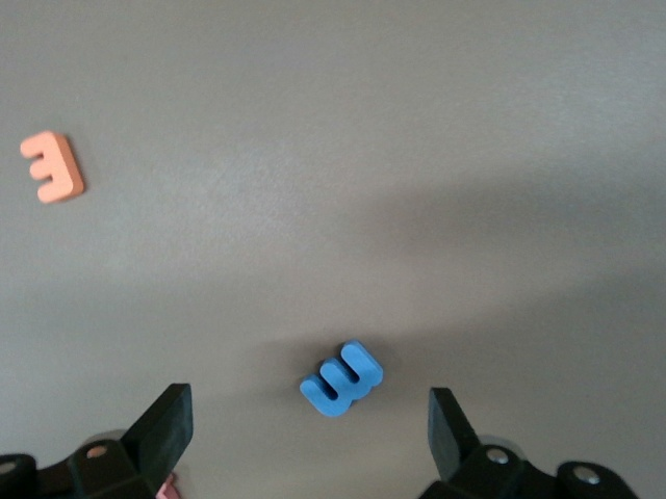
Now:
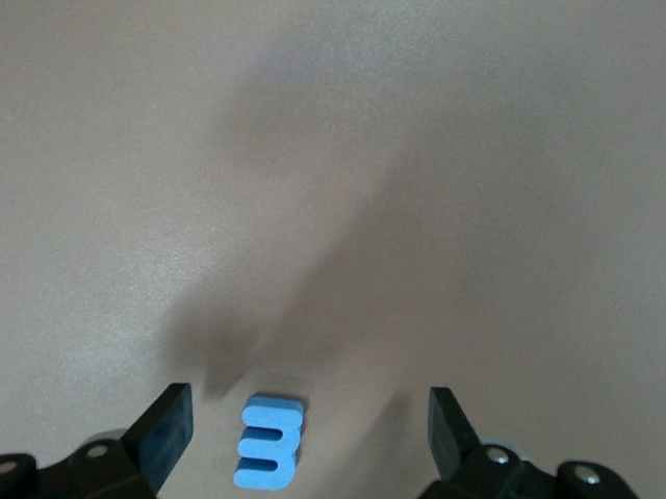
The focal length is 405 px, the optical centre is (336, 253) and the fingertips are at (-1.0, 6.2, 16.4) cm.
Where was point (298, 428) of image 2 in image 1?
[372, 385]
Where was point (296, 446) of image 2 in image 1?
[360, 396]
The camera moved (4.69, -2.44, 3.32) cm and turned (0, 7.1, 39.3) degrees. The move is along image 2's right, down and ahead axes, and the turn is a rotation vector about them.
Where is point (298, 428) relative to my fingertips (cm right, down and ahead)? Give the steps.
Match in image 1: (372, 385)
Lens distortion: small
With the camera's turn undone = (372, 385) rotated by (0, -7.1, -39.3) degrees = (400, 347)
Parallax in x = 400 - 298 = 102 px
Pixels from centre = 400 - 336 = 64 px
Depth = (focal length * move right - pixels from centre * move ahead) / parallax = (405 * 4.69 - 64 * 3.32) / 102 = (1899.45 - 212.48) / 102 = 1686.97 / 102 = 16.5 cm
Right of the camera = (x - centre x) * depth / focal length = (298 - 336) * 16.5 / 405 = -1.5 cm
Down from the camera = (y - centre y) * depth / focal length = (428 - 253) * 16.5 / 405 = 7.1 cm
From the fingertips = (right, down, depth) - fingertips = (-1.5, 7.1, 16.5) - (-1.0, 6.2, 16.4) = (-0.5, 0.9, 0.1) cm
Would closing now pinch that exact spot? maybe
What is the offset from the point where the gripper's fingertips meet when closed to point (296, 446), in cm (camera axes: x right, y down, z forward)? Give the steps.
Match in image 1: (360, 396)
Lens distortion: small
With the camera's turn undone = (360, 396) rotated by (0, -7.1, -39.3) degrees = (398, 364)
Parallax in x = 398 - 296 = 102 px
Pixels from centre = 398 - 336 = 62 px
Depth = (focal length * move right - pixels from centre * move ahead) / parallax = (405 * 4.69 - 62 * 3.32) / 102 = (1899.45 - 205.84) / 102 = 1693.61 / 102 = 16.6 cm
Right of the camera = (x - centre x) * depth / focal length = (296 - 336) * 16.6 / 405 = -1.6 cm
Down from the camera = (y - centre y) * depth / focal length = (446 - 253) * 16.6 / 405 = 7.9 cm
From the fingertips = (right, down, depth) - fingertips = (-1.6, 7.9, 16.6) - (-1.0, 6.2, 16.4) = (-0.6, 1.7, 0.2) cm
Would closing now pinch that exact spot? maybe
